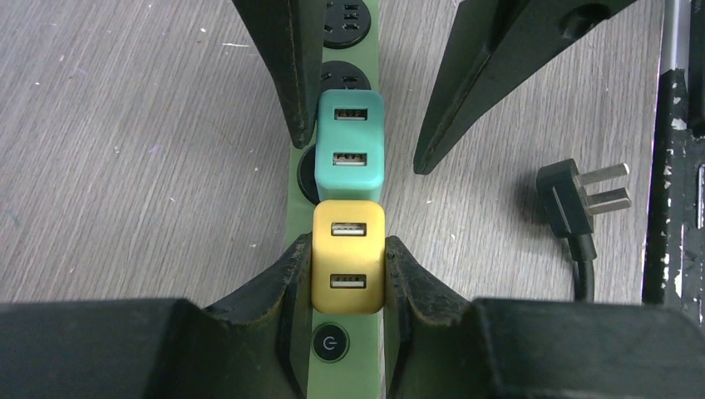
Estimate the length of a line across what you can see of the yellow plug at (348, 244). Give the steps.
Real size ≈ 3.9 cm
Edge pixels: (347, 314), (349, 200)
Apparent size = √((349 − 347)² + (314 − 200)²) = 114 px
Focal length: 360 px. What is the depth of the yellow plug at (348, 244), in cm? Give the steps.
Distance = focal length × real size ÷ apparent size = 360 × 3.9 ÷ 114 = 12.3 cm
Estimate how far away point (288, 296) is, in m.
0.085
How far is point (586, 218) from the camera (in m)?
0.172
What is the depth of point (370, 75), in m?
0.193
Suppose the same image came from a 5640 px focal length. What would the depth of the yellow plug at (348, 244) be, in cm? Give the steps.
Distance = focal length × real size ÷ apparent size = 5640 × 3.9 ÷ 114 = 192.9 cm
